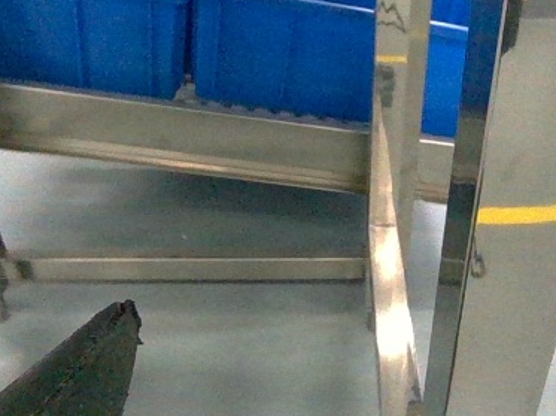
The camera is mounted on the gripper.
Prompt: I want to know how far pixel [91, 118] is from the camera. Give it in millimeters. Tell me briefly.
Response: Roughly 858 millimetres from the viewpoint.

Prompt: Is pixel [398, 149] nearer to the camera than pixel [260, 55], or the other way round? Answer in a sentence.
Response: Pretty sure it's pixel [398, 149].

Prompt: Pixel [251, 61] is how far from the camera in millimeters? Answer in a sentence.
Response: I'd say 859 millimetres.

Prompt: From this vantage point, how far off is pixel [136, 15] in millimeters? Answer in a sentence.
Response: Pixel [136, 15] sits about 825 millimetres away.

